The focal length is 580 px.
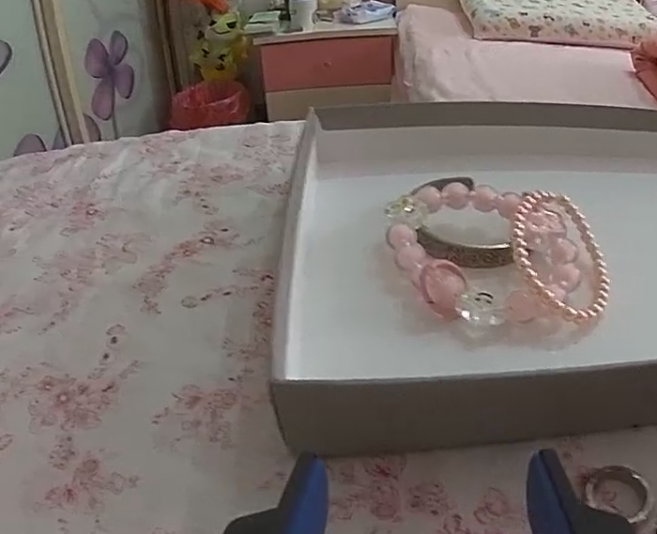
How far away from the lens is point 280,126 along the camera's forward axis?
39.4 centimetres

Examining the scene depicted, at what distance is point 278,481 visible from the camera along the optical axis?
0.545ft

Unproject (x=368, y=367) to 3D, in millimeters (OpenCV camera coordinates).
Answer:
(14, 35, 199)

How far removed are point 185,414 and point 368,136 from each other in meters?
0.193

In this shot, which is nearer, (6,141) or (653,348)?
(653,348)

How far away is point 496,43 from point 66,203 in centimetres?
151.8

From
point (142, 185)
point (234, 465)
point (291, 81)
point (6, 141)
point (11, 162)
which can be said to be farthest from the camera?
point (291, 81)

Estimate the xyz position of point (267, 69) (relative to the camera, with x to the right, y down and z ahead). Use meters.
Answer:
(-0.223, -0.665, 1.872)

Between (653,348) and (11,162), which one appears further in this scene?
(11,162)

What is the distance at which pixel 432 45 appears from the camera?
1.576m

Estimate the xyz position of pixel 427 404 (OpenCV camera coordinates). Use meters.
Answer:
(0.027, 0.038, 0.154)

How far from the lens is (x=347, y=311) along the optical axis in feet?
0.736

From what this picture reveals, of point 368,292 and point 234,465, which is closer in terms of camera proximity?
point 234,465

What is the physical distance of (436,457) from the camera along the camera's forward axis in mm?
167

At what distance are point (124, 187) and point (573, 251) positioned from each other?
26.1cm

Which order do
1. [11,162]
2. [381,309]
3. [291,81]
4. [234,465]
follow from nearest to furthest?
[234,465], [381,309], [11,162], [291,81]

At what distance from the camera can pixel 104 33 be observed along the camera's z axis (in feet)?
5.219

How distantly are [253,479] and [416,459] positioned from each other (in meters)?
0.051

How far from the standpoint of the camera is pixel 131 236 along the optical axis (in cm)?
29.3

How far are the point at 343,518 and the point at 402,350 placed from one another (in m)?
0.070

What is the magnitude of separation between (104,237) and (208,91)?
1799mm

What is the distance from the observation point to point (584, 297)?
0.218 meters

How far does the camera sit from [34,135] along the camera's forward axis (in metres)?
1.277
